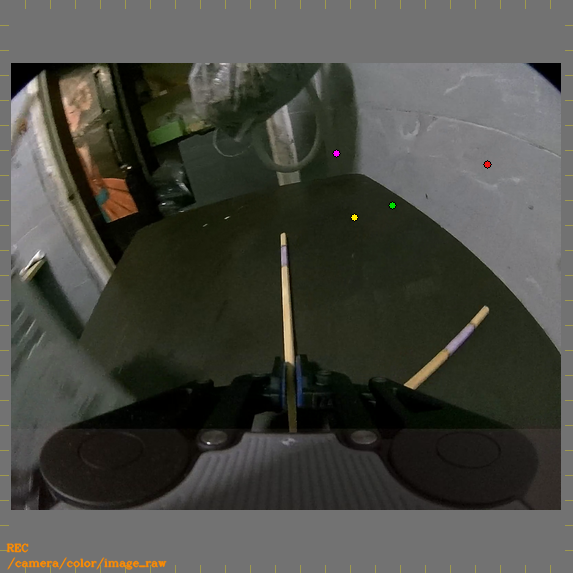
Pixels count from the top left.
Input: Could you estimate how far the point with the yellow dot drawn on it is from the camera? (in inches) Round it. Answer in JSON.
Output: {"result_in": 13}
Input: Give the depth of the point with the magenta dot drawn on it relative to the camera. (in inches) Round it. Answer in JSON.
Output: {"result_in": 22}
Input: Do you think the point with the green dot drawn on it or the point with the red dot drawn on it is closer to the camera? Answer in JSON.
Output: {"result": "point with the red dot drawn on it"}
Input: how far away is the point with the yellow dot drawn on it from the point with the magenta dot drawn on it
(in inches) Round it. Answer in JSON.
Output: {"result_in": 14}
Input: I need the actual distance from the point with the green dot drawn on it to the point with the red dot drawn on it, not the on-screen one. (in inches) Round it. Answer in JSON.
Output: {"result_in": 7}
